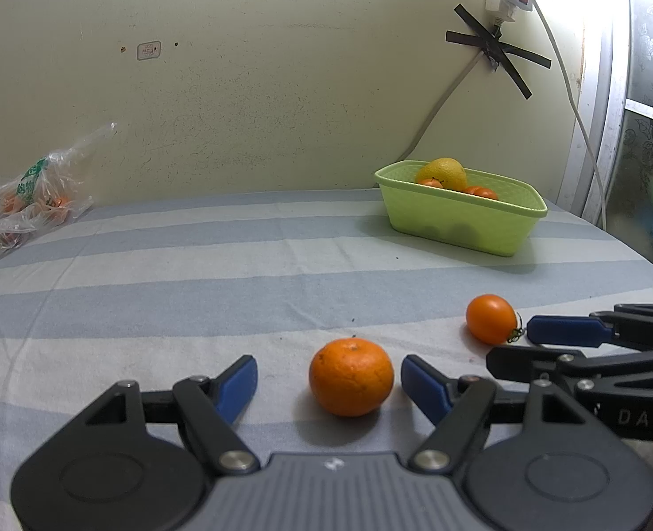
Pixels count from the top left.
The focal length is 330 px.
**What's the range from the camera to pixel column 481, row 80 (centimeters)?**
43.1 cm.

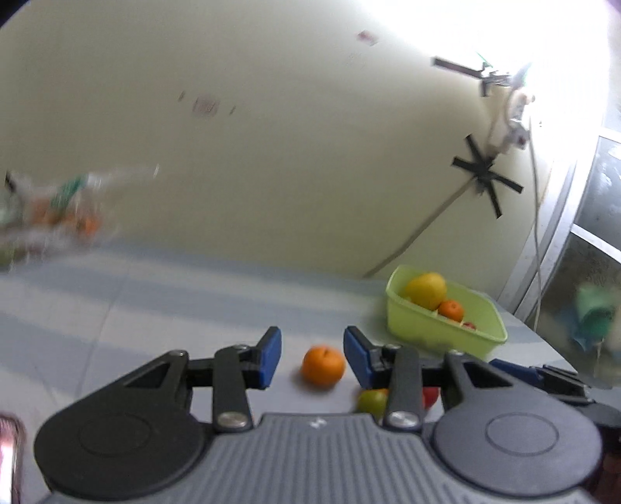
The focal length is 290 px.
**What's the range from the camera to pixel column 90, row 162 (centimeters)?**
31.4 cm.

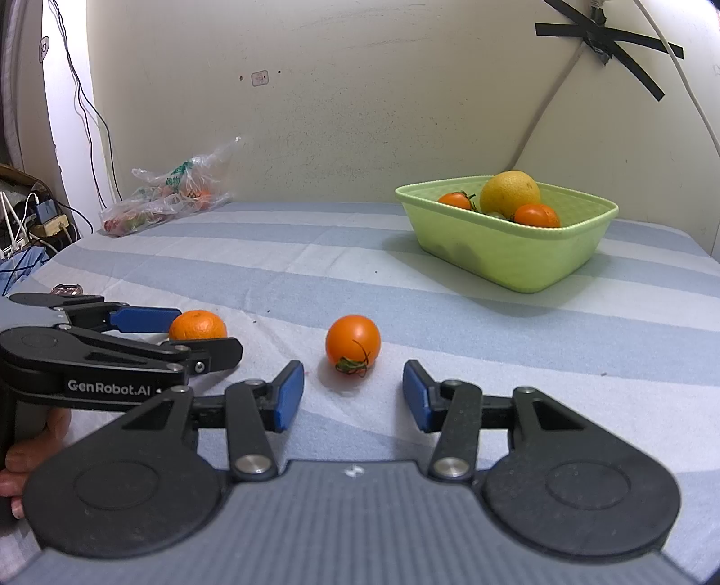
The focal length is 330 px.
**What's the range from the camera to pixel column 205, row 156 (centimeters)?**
55.3 cm.

